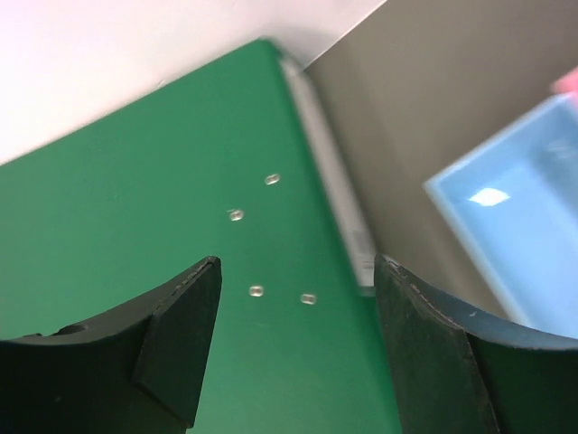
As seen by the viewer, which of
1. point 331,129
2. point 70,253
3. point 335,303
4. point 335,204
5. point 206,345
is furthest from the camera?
point 331,129

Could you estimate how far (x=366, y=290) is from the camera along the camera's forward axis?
221mm

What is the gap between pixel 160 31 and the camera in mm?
256

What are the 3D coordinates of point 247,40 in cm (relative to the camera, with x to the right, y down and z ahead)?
(-3.8, -14.6, 28.9)

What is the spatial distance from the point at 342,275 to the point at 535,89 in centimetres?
17.7

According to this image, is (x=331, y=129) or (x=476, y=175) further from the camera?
(x=331, y=129)

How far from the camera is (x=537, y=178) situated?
221 mm

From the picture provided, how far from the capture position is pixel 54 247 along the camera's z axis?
281 millimetres

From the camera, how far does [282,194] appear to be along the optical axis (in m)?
0.237

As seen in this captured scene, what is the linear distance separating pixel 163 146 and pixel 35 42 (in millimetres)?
103

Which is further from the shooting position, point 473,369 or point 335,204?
point 335,204

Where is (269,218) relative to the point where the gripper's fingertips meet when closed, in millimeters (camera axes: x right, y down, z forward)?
(-17, -19, 87)

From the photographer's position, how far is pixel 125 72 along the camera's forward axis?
0.278 metres

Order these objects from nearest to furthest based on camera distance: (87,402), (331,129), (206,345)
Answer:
1. (87,402)
2. (206,345)
3. (331,129)

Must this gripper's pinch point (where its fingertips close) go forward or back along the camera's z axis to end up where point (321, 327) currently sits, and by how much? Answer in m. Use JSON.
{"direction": "forward", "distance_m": 0.060}

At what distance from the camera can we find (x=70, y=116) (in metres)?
0.298

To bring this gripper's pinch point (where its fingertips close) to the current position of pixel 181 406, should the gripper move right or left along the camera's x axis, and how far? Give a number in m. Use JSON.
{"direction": "left", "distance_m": 0.033}

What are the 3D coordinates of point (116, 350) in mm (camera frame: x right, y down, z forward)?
(-33, 25, 66)

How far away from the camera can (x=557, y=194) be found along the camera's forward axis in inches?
8.42

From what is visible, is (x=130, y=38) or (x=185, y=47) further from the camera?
(x=185, y=47)

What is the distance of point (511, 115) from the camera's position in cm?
23.6

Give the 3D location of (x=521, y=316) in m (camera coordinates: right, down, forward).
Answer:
(0.142, 0.062, 0.217)

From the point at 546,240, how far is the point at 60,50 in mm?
345

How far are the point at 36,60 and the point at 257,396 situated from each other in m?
0.271

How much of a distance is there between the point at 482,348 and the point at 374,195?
0.232 m

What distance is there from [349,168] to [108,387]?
0.863ft

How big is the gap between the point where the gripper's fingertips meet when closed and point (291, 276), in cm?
7.5
